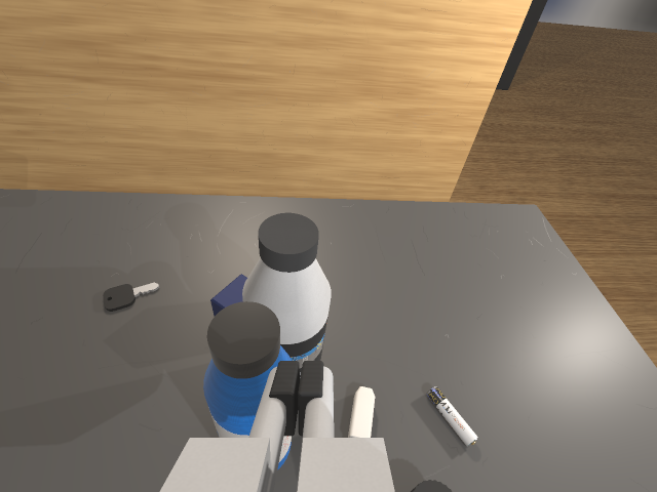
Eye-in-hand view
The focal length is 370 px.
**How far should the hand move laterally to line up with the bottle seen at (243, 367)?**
1.0 in to the left or so.

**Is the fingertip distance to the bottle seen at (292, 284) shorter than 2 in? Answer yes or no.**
no

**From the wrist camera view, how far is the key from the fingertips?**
10.4 in, roughly.

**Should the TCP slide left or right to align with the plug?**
Pretty sure it's right.

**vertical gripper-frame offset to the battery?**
That's 4.1 in down, gripper frame.

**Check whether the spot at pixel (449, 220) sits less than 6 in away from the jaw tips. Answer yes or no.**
no

